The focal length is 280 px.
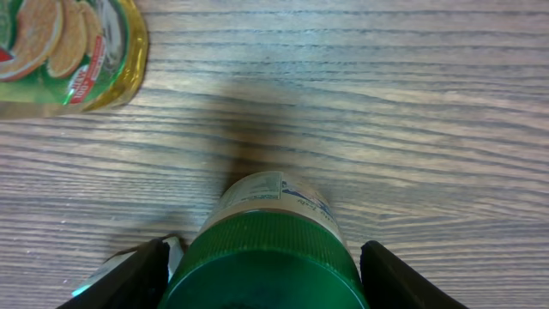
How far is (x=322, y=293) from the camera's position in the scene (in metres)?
0.070

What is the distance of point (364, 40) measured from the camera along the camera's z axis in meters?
0.147

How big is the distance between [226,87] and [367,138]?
0.273 feet

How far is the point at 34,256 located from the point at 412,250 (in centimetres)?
22.4

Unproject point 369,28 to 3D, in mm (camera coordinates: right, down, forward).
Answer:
(51, -66, 146)

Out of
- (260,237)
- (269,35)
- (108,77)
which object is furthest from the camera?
(269,35)

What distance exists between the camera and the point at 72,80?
97 millimetres

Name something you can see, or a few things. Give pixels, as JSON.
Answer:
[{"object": "green bottle", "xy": [270, 202]}]

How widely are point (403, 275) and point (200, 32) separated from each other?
0.454ft

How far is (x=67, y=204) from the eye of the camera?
0.512 feet

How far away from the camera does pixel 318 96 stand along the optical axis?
0.497 ft

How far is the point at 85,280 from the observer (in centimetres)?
15.3

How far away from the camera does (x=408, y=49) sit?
149 mm

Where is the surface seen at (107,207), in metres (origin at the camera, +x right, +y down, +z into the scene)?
(-0.094, 0.031, 0.157)

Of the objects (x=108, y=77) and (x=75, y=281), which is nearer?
(x=108, y=77)

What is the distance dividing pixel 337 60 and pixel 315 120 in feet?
0.111

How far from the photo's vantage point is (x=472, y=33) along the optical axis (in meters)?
0.149

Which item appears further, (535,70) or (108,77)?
(535,70)
